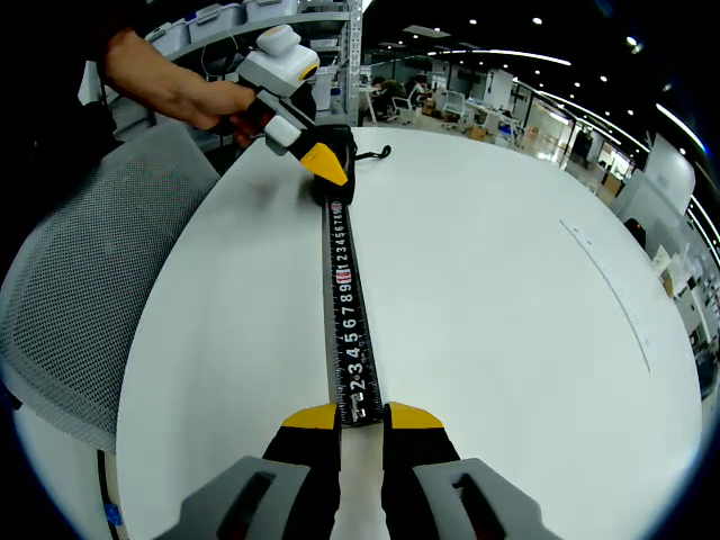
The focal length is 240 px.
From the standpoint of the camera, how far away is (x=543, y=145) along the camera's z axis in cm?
302.2

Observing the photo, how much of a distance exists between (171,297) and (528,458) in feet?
1.000

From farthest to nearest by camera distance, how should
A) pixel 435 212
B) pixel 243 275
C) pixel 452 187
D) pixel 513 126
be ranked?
pixel 513 126, pixel 452 187, pixel 435 212, pixel 243 275

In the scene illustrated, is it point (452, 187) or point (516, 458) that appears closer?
point (516, 458)

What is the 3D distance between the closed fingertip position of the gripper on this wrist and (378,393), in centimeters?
1.5

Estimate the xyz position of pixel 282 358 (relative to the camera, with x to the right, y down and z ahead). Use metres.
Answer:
(-0.051, 0.046, 0.141)

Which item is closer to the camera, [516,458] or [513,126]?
[516,458]

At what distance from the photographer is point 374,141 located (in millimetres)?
435

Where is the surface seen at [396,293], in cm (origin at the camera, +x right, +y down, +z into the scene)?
(2.5, 0.6, 17.9)

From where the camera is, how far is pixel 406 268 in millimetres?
197

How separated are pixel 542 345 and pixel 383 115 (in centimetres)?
392.1

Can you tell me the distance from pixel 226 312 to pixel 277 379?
0.224 feet

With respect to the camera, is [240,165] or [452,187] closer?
[452,187]

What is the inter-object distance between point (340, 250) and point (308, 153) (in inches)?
4.34

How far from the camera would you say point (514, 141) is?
321.9cm

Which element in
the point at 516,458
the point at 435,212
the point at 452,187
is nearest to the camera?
the point at 516,458

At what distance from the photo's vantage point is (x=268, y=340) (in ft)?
0.484

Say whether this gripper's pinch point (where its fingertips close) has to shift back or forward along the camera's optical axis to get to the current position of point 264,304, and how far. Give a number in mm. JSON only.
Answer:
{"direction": "forward", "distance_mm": 40}

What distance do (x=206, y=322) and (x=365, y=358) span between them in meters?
0.122

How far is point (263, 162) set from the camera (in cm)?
36.2

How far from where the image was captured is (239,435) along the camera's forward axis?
10.5 centimetres

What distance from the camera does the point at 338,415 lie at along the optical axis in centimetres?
9.2

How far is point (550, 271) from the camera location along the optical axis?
0.698 feet

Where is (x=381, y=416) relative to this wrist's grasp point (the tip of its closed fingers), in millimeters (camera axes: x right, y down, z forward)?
(5, 3, -20)

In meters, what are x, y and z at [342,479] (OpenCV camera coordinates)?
(-0.011, 0.103, 0.096)

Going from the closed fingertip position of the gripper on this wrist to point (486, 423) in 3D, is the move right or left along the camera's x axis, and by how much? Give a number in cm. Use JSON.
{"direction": "right", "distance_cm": 7.4}

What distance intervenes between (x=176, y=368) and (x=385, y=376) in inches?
5.80
